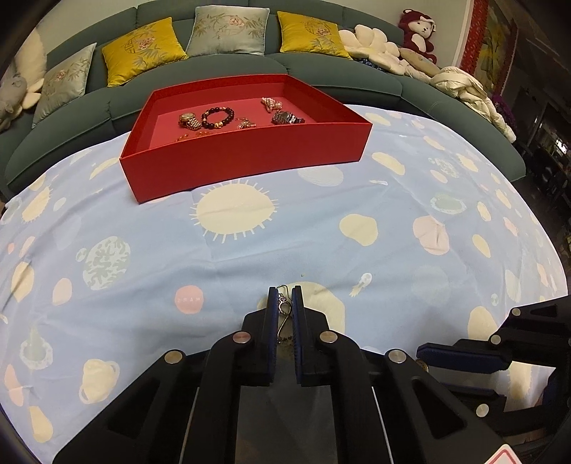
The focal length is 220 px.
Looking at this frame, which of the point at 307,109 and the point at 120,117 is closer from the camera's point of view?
the point at 307,109

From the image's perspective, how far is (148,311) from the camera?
0.377ft

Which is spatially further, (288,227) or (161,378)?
(288,227)

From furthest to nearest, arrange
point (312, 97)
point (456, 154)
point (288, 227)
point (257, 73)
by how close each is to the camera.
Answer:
point (257, 73) > point (456, 154) > point (312, 97) > point (288, 227)

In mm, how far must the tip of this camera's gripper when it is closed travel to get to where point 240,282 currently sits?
30

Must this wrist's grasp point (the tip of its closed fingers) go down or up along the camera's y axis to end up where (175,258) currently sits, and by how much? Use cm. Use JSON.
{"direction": "up", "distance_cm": 2.2}

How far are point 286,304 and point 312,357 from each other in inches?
2.16

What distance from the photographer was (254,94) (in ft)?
1.084

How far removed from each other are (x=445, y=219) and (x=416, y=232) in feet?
0.191

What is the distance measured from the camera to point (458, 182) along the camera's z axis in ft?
0.825

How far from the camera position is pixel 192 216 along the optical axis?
0.532ft

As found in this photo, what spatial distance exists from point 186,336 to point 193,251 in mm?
59

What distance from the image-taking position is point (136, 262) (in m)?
0.133

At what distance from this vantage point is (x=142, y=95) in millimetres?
528

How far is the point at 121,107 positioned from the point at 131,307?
80.9 cm

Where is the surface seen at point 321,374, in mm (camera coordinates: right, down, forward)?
(12, 46, 65)

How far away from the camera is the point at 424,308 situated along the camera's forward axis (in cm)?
13.3

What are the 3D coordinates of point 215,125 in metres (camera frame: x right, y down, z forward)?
(-0.094, -0.151, 0.254)

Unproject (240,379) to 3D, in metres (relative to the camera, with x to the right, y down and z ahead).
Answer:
(-0.016, 0.049, 0.065)

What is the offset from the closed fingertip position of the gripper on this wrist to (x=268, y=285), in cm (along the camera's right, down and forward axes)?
(-1.1, -0.6, 0.5)

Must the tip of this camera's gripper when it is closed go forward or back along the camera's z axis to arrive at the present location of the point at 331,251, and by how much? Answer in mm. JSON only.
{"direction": "forward", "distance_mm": 25}

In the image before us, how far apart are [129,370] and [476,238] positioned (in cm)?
33.6

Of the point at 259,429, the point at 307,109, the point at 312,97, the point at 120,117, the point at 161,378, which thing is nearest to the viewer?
the point at 161,378

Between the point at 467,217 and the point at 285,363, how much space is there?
10.30 inches

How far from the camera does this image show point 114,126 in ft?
1.774

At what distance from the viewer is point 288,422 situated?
0.087 meters
